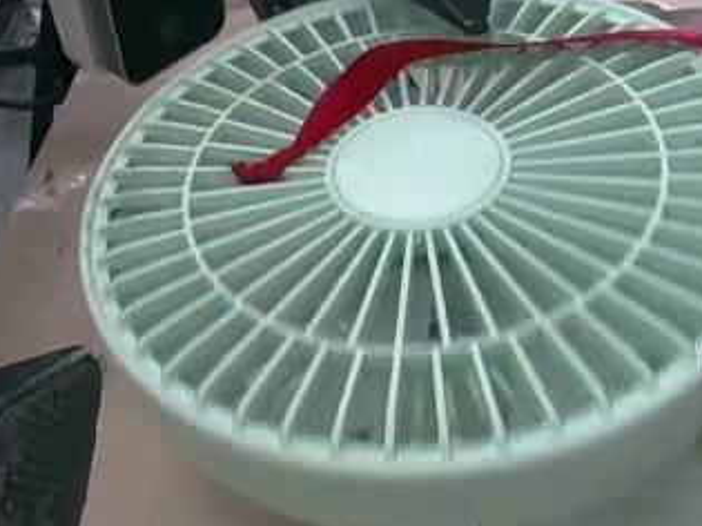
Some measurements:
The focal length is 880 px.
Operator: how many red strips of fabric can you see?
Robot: just one
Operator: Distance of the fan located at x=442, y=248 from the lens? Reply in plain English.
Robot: Roughly 16.5 cm from the viewpoint.
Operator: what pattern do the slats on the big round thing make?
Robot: they spread out from the middle like spokes, with a ring crossing them.
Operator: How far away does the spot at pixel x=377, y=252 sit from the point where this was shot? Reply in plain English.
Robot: Roughly 16.8 cm from the viewpoint.
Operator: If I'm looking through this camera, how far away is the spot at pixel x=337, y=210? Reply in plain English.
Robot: The spot at pixel x=337, y=210 sits about 17.7 cm away.
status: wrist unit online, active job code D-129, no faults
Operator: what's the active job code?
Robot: D-129
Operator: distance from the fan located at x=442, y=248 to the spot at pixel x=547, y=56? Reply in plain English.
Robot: I'd say 6.2 cm.
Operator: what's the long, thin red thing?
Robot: it looks like a ribbon or strip of red cloth.
